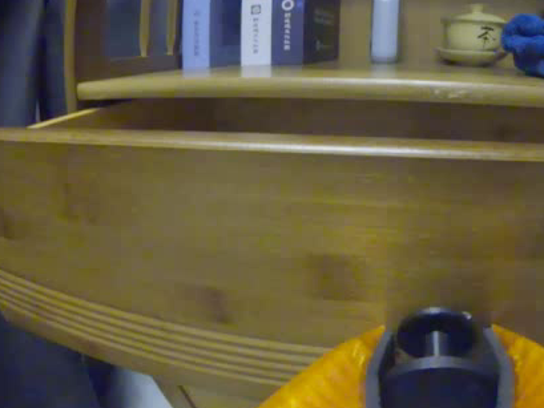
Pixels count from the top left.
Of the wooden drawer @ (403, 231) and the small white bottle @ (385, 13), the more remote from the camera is the small white bottle.
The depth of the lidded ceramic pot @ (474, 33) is 40 centimetres.
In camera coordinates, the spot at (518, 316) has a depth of 13 centimetres.
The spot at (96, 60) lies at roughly 32 centimetres from the camera.
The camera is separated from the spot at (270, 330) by 16 centimetres.
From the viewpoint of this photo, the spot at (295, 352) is 16 centimetres away.
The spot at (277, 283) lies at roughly 15 centimetres from the camera.
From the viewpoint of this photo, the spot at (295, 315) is 15 centimetres away.
